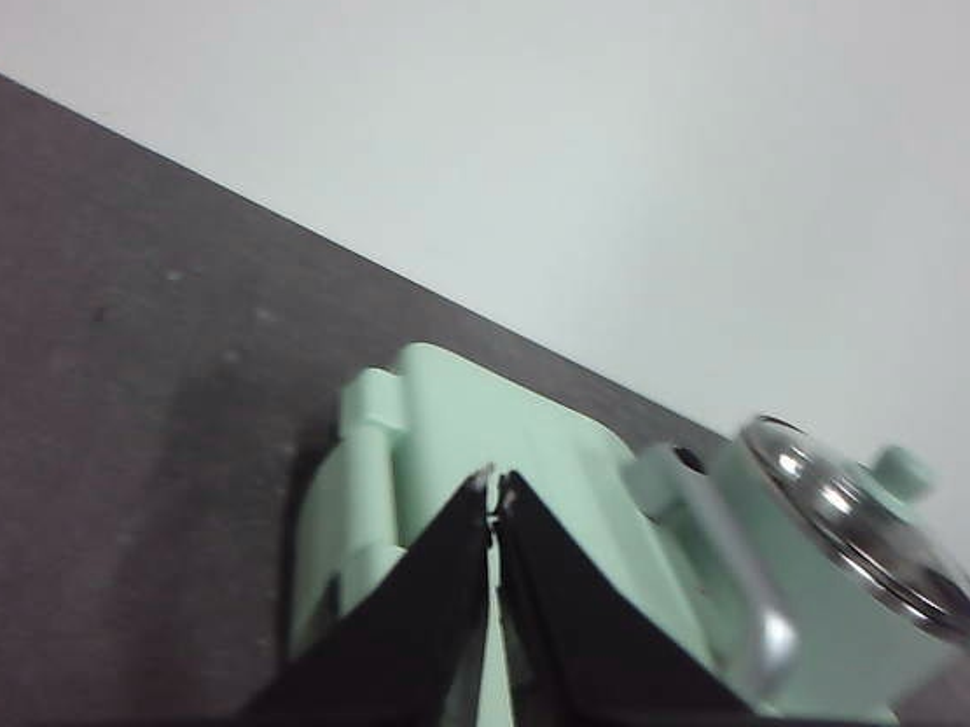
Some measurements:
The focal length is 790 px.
To extend this photo's scene beyond the lid, continuing away from the gripper, should I add canvas on the right or left edge?
Answer:
Right.
Is it true that the part of the mint-green steamer pot at (708, 560) is anywhere but the left half of the image?
Answer:
Yes.
If you guide a person sharing the camera's view toward the lid by clock directions, with 12 straight ahead, is it closer to 3 o'clock or 9 o'clock?
Answer:
3 o'clock.
